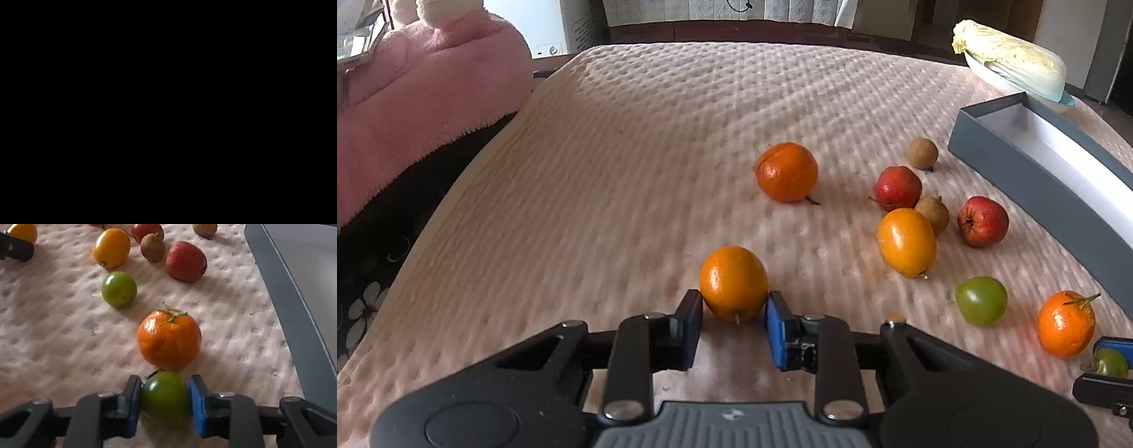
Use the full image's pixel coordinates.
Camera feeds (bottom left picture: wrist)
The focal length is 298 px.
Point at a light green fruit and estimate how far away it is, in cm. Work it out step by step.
Pixel: (119, 288)
Opposite edges: (108, 304), (130, 275)
Apparent size = √((130 − 108)² + (304 − 275)²) = 36 px
Physical size ≈ 2.7 cm
Depth = focal length × physical size / apparent size = 298 × 2.7 / 36 = 22.4 cm
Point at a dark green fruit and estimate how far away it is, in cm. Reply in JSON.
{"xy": [165, 397], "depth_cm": 12.7}
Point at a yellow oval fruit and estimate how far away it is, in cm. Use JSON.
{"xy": [112, 248], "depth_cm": 25.0}
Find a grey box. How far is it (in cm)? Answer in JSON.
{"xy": [277, 290], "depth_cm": 22.6}
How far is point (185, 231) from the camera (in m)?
0.325
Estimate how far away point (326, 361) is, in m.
0.145
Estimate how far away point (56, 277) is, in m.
0.248
